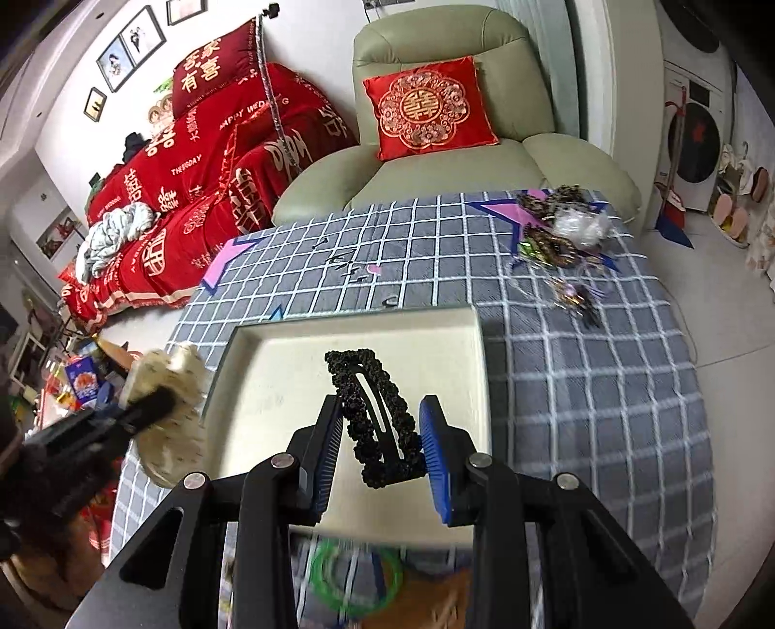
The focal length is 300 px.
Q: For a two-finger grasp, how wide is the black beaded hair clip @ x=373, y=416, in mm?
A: 26 millimeters
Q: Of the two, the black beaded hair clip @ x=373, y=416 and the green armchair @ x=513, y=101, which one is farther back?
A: the green armchair
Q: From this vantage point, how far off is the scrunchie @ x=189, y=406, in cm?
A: 15.5 centimeters
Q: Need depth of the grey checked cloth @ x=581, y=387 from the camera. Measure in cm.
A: 22.5 centimeters
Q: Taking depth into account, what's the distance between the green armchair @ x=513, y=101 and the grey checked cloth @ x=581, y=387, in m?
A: 1.043 meters
